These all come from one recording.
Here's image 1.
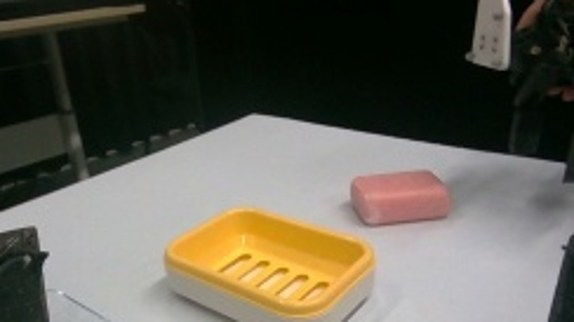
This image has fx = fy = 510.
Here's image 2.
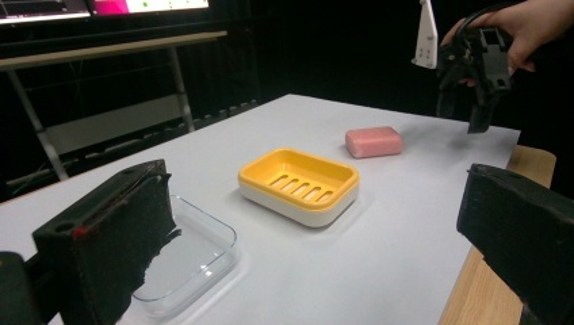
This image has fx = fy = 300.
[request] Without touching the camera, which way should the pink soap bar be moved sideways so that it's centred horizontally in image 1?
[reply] left
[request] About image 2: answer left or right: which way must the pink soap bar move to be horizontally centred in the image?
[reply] left
